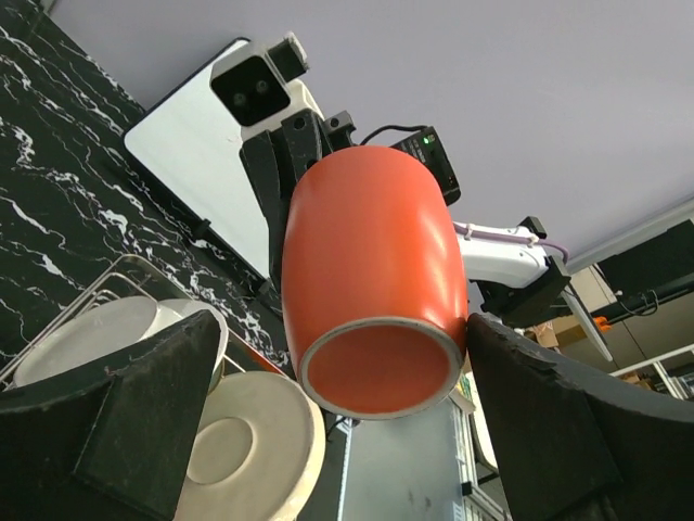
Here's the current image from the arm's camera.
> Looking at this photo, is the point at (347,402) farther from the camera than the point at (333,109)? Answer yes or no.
No.
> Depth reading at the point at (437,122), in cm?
78.7 cm.
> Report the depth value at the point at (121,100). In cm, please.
73.1 cm.
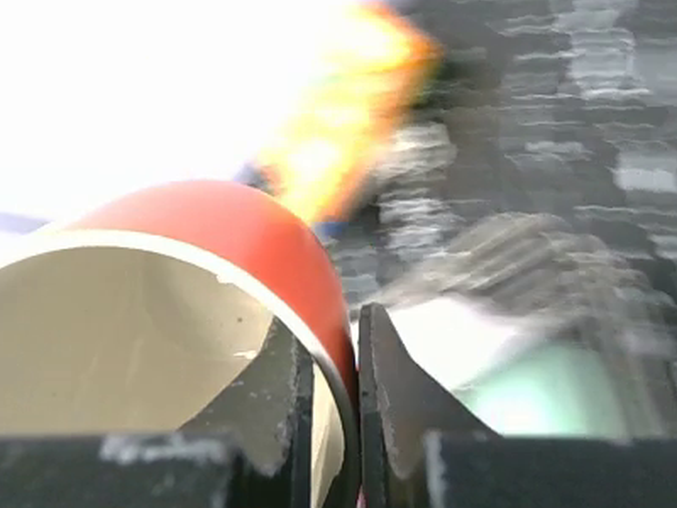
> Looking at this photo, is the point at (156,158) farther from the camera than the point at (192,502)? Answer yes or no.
Yes.
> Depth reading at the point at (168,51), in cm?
74.7 cm.
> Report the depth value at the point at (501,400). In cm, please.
34.9 cm.
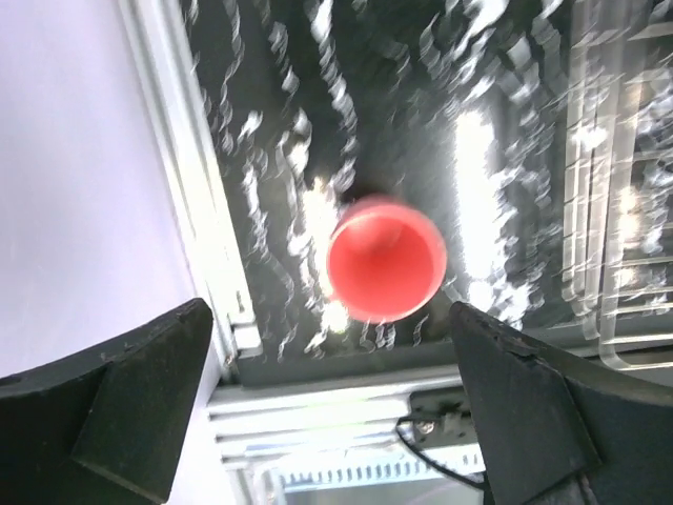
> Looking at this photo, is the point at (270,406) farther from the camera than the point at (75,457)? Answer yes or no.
Yes.
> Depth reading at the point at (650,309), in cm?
38.7 cm.
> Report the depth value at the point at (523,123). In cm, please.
33.7 cm.
